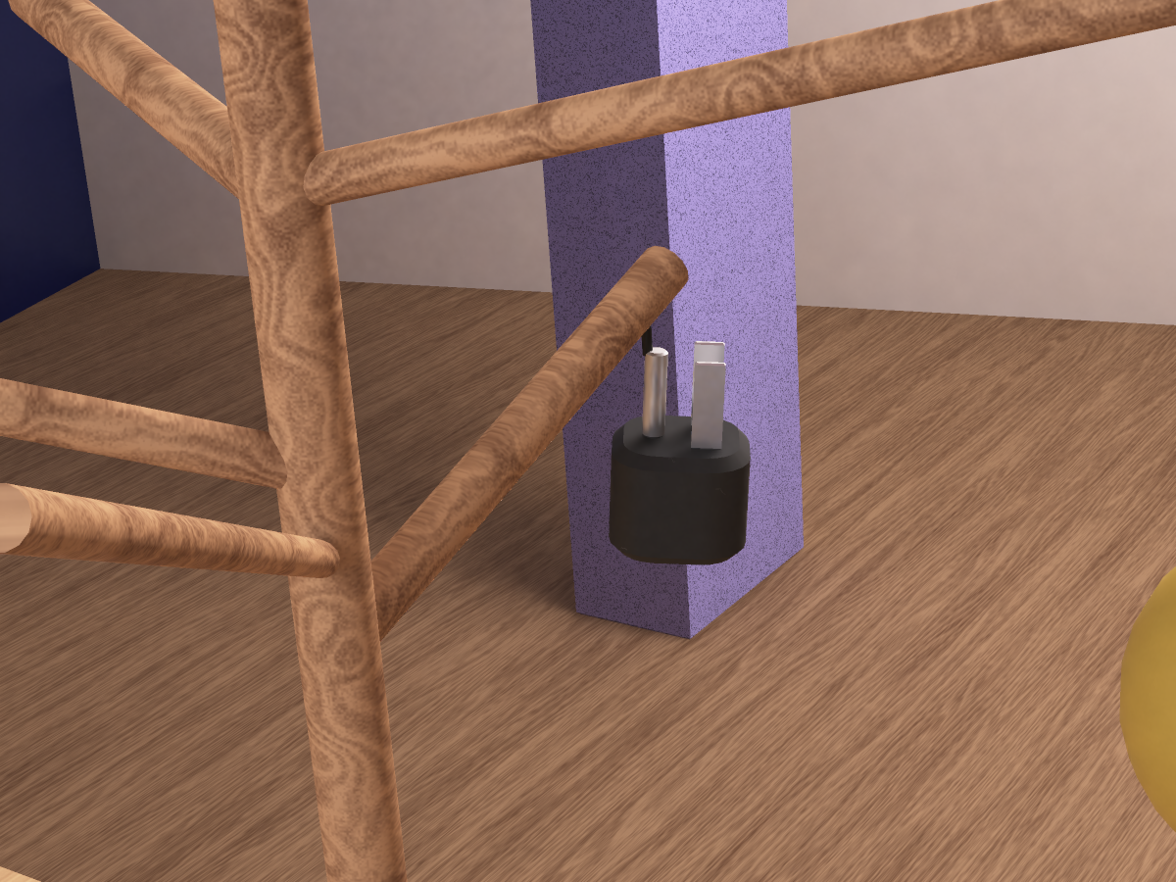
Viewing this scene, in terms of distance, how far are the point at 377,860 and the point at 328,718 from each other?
31 mm

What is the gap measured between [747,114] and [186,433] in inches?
4.29

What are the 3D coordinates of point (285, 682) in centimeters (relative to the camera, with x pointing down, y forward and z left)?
(29.5, 260.9, 36.9)

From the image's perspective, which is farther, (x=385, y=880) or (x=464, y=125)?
(x=385, y=880)

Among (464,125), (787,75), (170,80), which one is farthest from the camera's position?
(170,80)

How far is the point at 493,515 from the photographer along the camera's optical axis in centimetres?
304.0

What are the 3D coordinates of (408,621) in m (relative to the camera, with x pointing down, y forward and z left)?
(0.232, 2.742, 0.231)

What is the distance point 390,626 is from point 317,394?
5.0cm

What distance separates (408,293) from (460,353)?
383mm

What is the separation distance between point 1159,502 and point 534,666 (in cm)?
93.1

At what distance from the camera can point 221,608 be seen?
2.817 metres

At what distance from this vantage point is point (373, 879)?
390 mm

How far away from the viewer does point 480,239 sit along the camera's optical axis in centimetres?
400.8

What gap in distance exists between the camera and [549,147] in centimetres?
32.7

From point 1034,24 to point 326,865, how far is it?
200mm

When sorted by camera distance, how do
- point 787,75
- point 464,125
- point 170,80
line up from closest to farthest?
point 787,75, point 464,125, point 170,80

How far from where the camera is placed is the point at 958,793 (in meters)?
2.273

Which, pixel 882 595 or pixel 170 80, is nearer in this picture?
pixel 170 80

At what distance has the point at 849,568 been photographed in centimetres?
280.2

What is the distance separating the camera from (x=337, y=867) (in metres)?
0.391

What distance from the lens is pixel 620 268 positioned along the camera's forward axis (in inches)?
98.49

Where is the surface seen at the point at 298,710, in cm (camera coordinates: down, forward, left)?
(32.0, 253.9, 34.4)
